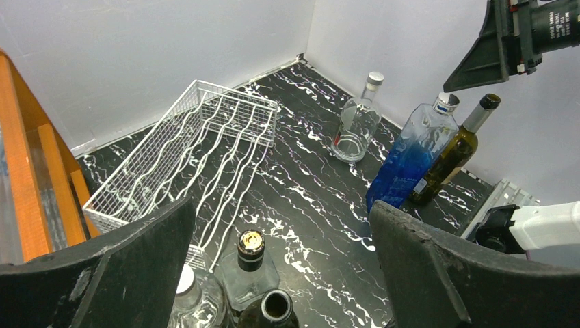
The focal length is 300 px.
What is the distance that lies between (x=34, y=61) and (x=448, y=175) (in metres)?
0.84

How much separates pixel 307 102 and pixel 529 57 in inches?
23.92

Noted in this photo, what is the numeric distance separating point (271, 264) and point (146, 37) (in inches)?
22.94

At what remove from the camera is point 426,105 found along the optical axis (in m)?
0.49

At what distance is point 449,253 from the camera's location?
0.259 feet

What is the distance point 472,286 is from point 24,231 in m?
0.35

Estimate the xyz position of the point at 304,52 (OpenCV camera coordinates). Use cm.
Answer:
(7.1, -42.4, 109.0)

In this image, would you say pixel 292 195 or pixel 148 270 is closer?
pixel 148 270

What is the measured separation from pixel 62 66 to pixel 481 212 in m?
0.98

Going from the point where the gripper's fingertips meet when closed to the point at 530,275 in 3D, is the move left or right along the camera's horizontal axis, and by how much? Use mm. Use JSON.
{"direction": "right", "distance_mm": 46}

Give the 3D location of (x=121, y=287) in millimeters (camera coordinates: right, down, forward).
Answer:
(-47, 35, 84)

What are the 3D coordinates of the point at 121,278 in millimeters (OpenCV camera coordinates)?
(-47, 32, 84)

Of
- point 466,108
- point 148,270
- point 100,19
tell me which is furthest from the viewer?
point 466,108

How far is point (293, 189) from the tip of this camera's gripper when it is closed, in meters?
0.55

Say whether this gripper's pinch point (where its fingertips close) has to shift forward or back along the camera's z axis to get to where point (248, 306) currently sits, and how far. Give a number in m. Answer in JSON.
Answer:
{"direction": "forward", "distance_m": 0.195}

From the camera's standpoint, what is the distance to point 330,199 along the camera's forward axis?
690mm

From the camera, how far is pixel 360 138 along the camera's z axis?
2.312 ft

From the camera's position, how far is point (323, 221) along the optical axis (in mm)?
652

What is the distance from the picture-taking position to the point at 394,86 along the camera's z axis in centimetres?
88.2

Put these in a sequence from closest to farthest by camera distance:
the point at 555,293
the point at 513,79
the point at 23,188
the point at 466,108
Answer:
the point at 555,293 → the point at 23,188 → the point at 513,79 → the point at 466,108

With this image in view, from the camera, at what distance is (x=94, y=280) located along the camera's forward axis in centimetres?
7.2

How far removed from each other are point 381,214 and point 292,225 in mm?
516

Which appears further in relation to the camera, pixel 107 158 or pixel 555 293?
pixel 107 158

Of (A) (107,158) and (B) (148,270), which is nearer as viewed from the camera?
(B) (148,270)

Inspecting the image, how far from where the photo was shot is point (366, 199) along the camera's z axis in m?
0.69

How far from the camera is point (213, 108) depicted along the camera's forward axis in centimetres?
83.9

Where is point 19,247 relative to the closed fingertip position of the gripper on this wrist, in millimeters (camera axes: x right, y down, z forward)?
(-250, 59, 128)
